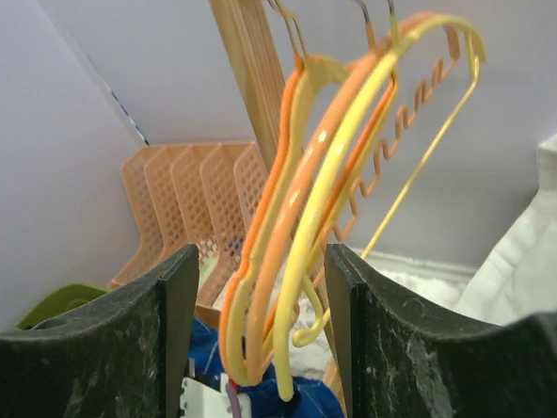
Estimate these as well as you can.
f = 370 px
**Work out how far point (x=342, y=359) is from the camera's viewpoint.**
4.5 inches.

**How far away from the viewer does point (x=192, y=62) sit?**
26.0 inches.

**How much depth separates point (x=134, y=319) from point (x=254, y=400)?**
16.9 inches.

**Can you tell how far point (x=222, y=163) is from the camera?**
29.5 inches.

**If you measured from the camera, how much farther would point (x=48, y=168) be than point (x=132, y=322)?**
25.5 inches.

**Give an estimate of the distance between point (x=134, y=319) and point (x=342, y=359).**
2.6 inches.

